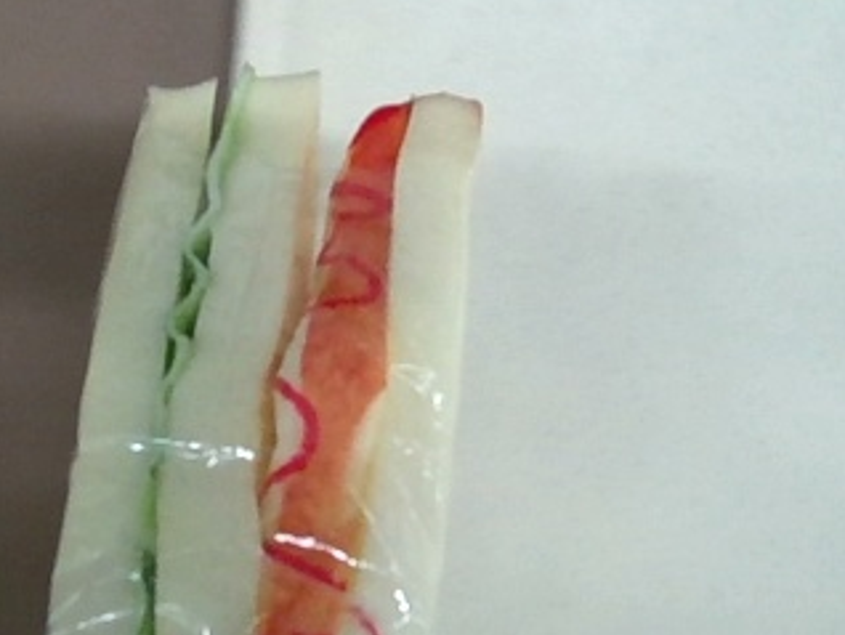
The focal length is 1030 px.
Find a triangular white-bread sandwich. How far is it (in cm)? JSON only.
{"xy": [251, 540], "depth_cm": 12.5}
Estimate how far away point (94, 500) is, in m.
0.127
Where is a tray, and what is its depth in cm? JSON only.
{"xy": [835, 508], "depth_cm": 26.2}
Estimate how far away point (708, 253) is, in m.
0.245
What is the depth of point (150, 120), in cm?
15.5
